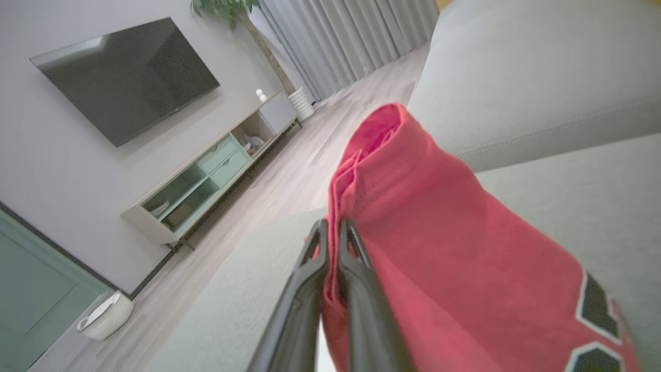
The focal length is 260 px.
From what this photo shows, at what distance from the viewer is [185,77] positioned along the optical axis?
226.9 centimetres

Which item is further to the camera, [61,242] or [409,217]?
[61,242]

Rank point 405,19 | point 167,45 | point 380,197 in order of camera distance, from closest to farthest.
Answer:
point 380,197, point 167,45, point 405,19

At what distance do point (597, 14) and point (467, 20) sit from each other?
0.67m

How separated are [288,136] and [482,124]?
2.89 m

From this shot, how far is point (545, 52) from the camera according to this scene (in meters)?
0.49

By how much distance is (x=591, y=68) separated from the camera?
0.39 meters

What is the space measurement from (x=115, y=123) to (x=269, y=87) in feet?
6.06

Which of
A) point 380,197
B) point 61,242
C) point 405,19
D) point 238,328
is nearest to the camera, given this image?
point 380,197

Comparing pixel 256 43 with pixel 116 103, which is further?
pixel 256 43

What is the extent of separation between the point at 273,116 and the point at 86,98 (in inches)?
60.49

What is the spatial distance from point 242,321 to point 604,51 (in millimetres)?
732

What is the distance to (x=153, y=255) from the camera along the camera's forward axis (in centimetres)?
192.6

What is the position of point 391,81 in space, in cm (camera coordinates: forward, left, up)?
(247.5, -58.7, 122.0)

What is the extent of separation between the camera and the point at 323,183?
1.54 meters

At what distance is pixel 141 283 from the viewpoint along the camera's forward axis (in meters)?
1.84

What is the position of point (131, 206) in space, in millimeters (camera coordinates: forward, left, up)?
(1706, 1357, 2)

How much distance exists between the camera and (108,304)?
1577 mm

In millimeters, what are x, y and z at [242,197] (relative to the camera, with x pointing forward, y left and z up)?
(2256, 781, 80)

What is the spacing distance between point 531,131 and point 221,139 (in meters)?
2.25

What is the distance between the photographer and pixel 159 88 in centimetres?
207.2

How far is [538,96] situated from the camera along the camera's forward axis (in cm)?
41.8

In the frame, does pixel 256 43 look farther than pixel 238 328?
Yes
